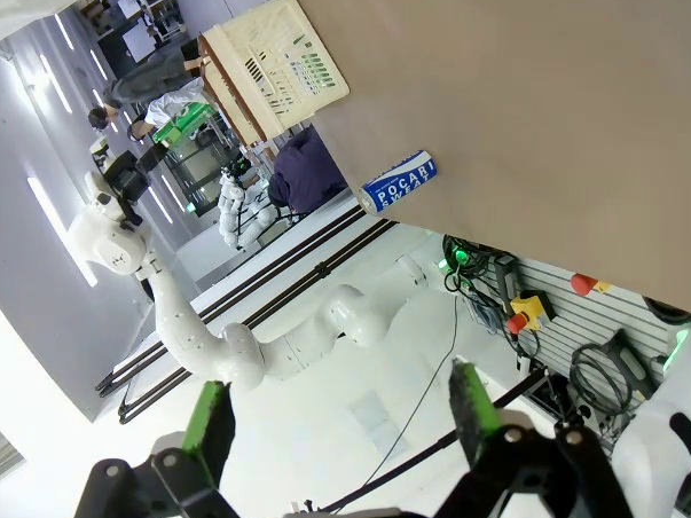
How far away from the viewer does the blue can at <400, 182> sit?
It's roughly 664 millimeters from the lens.
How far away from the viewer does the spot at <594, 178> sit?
It's roughly 373 millimeters from the lens.
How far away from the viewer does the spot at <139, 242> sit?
It's roughly 796 millimeters from the lens.
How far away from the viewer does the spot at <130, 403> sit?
It's roughly 1555 millimeters from the lens.
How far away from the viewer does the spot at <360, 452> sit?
It's roughly 1352 millimeters from the lens.
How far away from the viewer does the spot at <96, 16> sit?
It's roughly 6389 millimeters from the lens.
